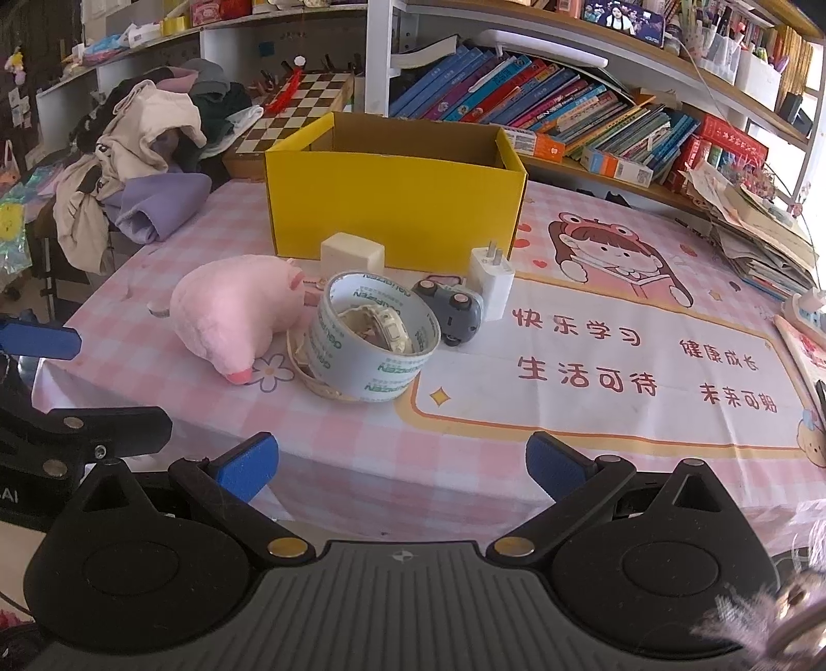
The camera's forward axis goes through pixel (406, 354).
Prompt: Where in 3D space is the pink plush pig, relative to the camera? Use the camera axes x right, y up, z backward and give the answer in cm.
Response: -11.3, 2.3, -23.6

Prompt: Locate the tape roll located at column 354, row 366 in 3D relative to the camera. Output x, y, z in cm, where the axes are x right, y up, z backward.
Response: -2.7, -1.4, -22.8

